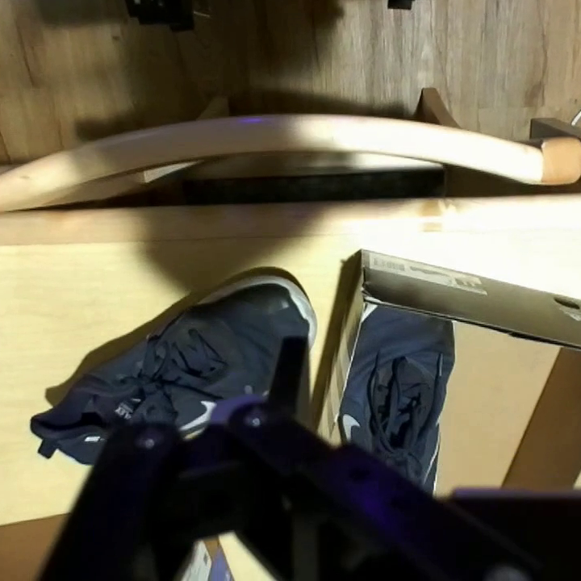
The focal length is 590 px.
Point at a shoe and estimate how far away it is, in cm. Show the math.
Position in the image: (200, 364)
Endpoints: (65, 453), (307, 299)
Apparent size = √((307 − 65)² + (453 − 299)²) = 287 px
True size ≈ 28.1 cm
Depth = focal length × true size ÷ apparent size = 590 × 28.1 ÷ 287 = 57.8 cm
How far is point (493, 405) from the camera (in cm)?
63.8
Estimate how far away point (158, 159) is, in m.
0.421
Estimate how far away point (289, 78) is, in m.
1.242
